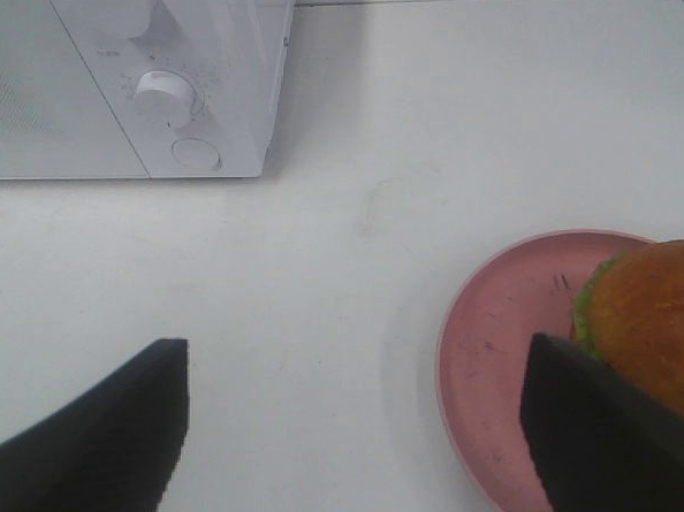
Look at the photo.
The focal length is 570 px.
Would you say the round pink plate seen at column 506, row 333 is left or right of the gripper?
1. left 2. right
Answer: 2.
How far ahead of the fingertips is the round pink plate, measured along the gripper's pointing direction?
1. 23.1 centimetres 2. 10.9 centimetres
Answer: 1.
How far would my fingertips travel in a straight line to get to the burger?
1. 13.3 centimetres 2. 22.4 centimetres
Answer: 2.
